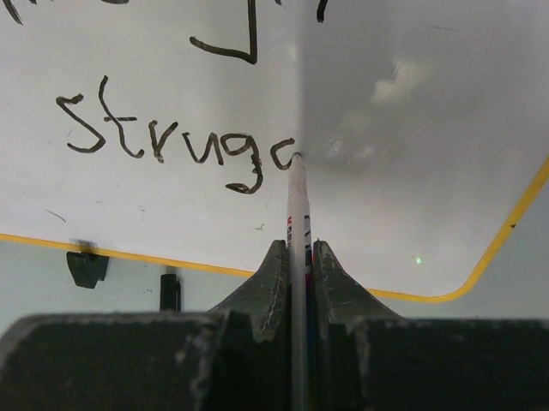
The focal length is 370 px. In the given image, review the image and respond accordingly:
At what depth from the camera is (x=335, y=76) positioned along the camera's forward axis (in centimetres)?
15.1

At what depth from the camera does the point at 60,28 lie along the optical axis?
0.527 feet

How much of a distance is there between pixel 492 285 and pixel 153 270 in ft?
0.82

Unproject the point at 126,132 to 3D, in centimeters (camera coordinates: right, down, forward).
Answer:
(-7.4, -3.7, 19.1)

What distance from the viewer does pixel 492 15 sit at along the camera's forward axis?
12.5 centimetres

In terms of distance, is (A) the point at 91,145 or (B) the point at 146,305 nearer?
(A) the point at 91,145

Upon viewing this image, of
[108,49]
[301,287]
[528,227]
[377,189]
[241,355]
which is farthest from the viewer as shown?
[528,227]

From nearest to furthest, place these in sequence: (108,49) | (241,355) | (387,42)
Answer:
(241,355)
(387,42)
(108,49)

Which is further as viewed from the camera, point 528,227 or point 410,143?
point 528,227

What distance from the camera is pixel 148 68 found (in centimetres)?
16.5

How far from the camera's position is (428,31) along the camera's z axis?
133 millimetres

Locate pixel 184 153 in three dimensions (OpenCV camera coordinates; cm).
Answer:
(-4.6, -2.7, 19.4)

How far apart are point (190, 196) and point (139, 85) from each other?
6.6 cm

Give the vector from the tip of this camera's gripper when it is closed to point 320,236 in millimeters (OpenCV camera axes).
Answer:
(15, 1, 67)

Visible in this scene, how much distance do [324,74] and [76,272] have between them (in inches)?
8.47

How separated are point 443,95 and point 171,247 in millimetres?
185

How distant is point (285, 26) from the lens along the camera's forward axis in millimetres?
142

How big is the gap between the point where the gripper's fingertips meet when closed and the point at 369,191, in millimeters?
59

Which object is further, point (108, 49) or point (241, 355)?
point (108, 49)

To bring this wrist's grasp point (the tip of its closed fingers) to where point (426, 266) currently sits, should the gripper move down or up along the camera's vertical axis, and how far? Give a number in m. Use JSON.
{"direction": "down", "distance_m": 0.020}

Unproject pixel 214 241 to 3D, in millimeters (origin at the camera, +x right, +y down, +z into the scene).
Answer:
(-37, 22, 236)

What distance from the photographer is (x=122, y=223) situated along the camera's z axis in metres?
0.24

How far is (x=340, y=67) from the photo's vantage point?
0.15m

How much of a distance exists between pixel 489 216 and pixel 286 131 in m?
0.11

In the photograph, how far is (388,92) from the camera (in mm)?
151

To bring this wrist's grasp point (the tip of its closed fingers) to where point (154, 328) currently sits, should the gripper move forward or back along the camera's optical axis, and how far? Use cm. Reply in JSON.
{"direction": "back", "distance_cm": 11.4}

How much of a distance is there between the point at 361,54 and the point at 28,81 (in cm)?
15.4
